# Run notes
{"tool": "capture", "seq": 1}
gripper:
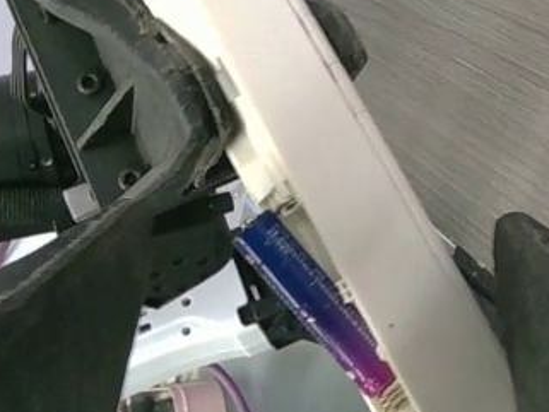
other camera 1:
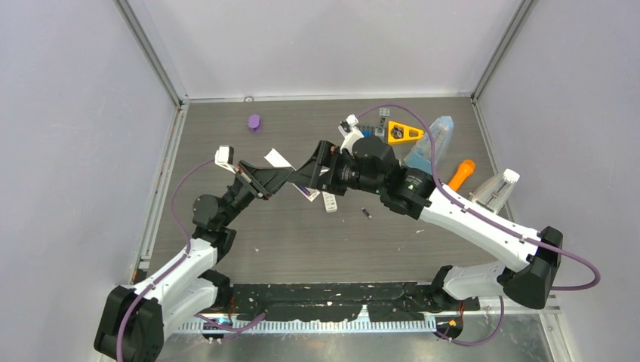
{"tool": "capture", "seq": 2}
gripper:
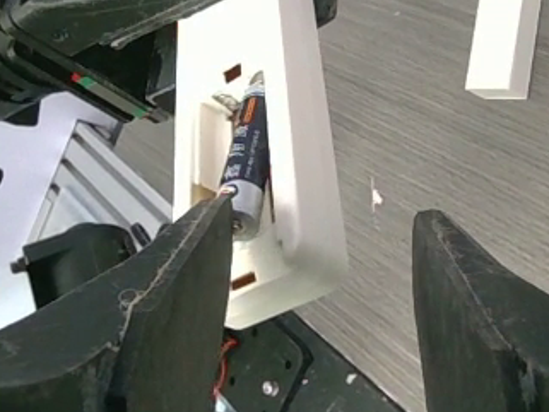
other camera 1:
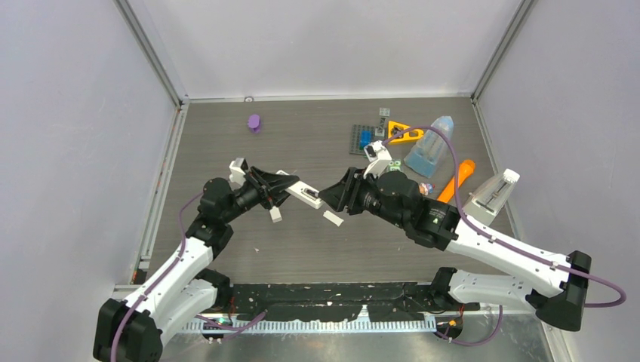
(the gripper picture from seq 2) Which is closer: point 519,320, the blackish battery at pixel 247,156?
Weighing point 519,320 against the blackish battery at pixel 247,156 for camera distance, the nearer is point 519,320.
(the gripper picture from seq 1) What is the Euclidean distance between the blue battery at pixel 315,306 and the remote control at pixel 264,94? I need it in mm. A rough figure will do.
Measured in 3D, the distance from the blue battery at pixel 315,306 to the remote control at pixel 264,94 is 43 millimeters.
